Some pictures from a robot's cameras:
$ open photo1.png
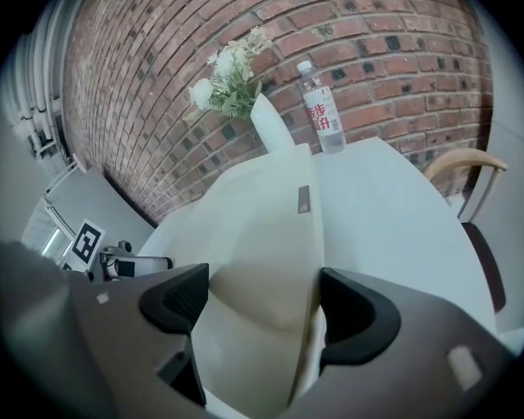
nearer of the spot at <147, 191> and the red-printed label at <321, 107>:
the red-printed label at <321, 107>
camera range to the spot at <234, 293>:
7.6 cm
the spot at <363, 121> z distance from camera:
25.2 cm
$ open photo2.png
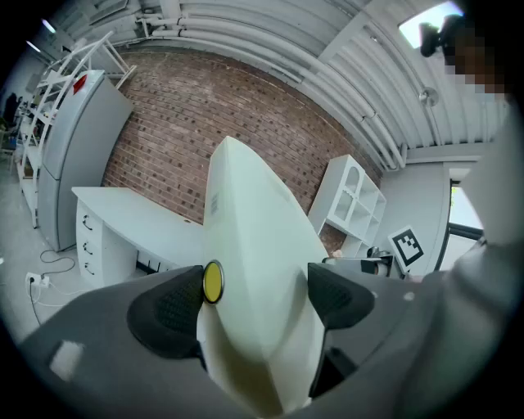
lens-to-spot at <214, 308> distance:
6.1 cm
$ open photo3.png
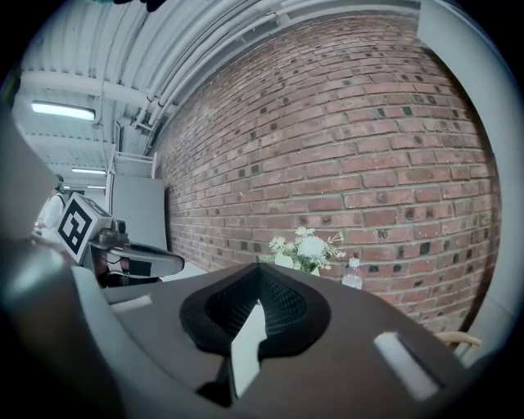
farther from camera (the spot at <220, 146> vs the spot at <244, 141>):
the spot at <220, 146>
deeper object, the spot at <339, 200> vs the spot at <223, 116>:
the spot at <223, 116>
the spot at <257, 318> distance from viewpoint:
36.2 cm
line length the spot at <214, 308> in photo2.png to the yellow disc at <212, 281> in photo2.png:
1.7 cm
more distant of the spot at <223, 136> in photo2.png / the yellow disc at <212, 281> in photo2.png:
the spot at <223, 136> in photo2.png
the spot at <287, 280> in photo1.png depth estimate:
6.7 cm
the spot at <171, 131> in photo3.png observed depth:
123.5 cm
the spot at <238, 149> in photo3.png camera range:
59.3 cm
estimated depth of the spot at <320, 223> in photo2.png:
100.7 cm
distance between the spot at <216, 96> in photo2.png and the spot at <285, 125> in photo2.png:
75.8 cm
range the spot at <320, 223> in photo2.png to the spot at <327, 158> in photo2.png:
80.8 cm
